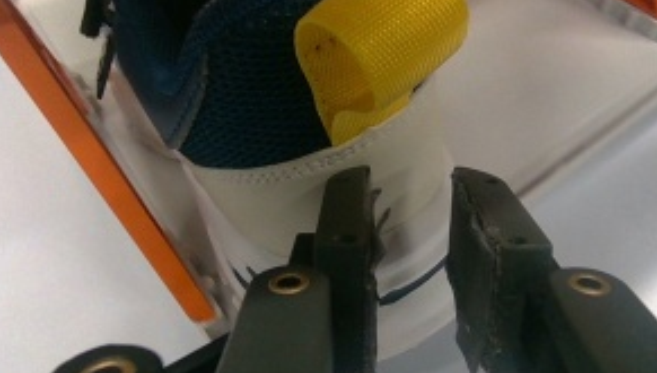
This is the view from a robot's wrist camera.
> what's the gap in depth from the blue shoe at 276,91 to the point at 161,186
Report lengths in millimeters.
82 millimetres
> Depth to the orange rack leg at 73,139, please. Report lengths in millimeters.
132 millimetres
> From this vantage point, how far off is the point at 272,347? Report lengths in millimeters.
61 millimetres
> hey which is further back, the point at 592,105 or the point at 253,77
the point at 592,105
> How much is the distance from the orange rack leg at 73,139 to the point at 592,105? Report lengths in millimeters.
193 millimetres
> How far does the point at 631,184 lie from the point of view of this shot? Report lengths in millimeters.
181 millimetres
> Tell me how far into the scene the point at 348,274 sits, measured from the camera. Report lengths in millimeters.
79 millimetres
